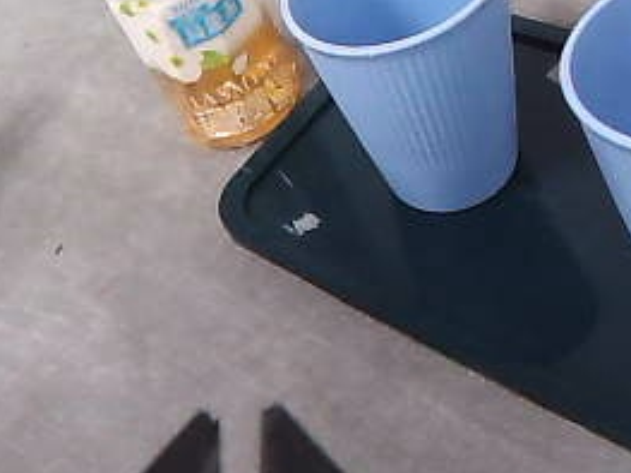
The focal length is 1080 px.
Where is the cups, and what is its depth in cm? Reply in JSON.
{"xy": [409, 44], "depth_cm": 36.0}
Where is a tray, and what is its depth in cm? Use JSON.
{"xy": [529, 310], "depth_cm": 39.8}
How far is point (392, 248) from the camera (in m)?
0.440
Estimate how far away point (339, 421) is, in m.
0.403
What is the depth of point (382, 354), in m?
0.414
